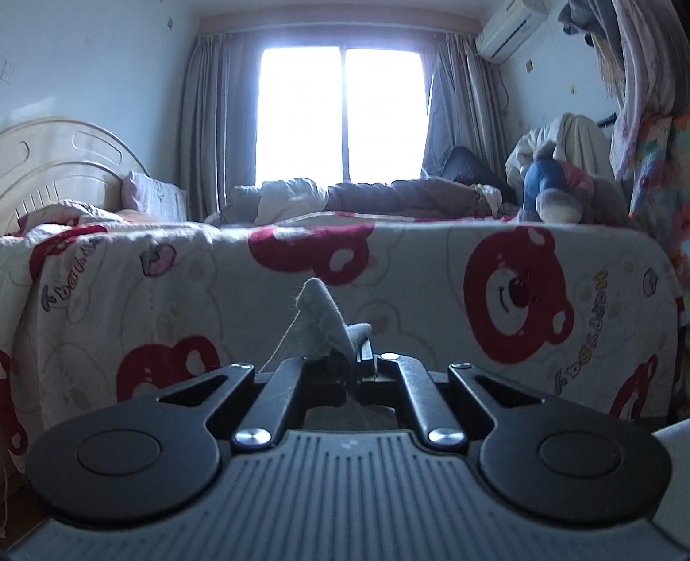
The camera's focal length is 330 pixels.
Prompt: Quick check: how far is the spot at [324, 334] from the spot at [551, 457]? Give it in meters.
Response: Just about 0.092 meters.

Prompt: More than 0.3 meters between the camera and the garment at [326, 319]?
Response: nope

